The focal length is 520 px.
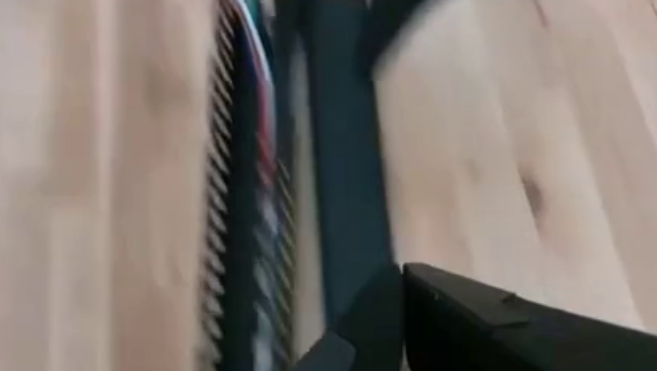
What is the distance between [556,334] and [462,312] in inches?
0.55

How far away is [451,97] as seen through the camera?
1.222ft

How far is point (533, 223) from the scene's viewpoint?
1.097 feet

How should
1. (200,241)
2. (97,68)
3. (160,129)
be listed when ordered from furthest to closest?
(97,68)
(160,129)
(200,241)

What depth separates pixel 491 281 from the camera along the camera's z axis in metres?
0.329

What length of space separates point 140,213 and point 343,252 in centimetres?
16.3

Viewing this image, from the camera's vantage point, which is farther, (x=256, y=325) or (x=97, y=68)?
(x=97, y=68)

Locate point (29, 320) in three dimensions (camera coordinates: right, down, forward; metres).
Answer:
(-0.222, 0.100, 0.394)

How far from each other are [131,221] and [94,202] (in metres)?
0.038

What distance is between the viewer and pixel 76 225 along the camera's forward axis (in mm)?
410

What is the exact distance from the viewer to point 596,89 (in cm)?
35.1

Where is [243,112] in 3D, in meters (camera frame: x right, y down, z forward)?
(-0.064, -0.056, 0.403)

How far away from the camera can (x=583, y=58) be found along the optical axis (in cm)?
35.9

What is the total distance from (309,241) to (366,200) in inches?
1.90

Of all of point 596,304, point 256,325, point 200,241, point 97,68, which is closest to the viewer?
point 596,304

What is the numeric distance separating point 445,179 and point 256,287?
5.88 inches

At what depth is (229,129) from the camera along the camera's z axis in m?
0.402

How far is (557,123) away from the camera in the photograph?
0.350 metres

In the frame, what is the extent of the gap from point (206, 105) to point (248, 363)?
0.199m

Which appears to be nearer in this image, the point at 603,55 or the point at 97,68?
the point at 603,55

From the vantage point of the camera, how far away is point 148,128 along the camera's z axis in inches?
16.62

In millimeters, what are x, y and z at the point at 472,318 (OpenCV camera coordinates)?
(19, 18, 69)

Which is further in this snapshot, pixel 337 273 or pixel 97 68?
pixel 97 68
